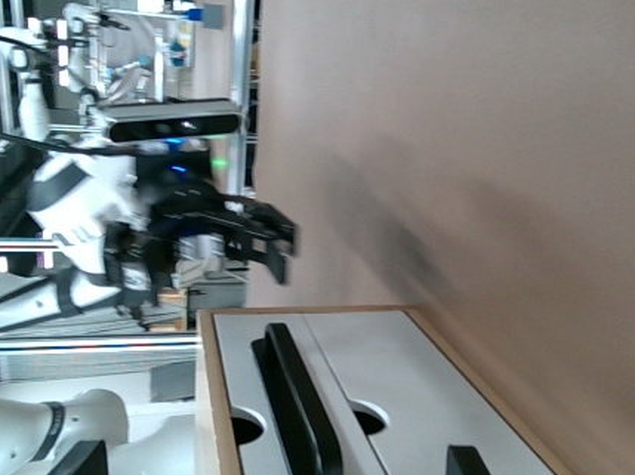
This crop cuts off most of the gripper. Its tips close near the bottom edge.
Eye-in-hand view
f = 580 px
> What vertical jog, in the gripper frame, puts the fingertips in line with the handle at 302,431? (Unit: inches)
down: 2.3
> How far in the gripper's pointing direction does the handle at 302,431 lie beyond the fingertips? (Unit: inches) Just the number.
5.8
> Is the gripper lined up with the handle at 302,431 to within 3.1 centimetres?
No
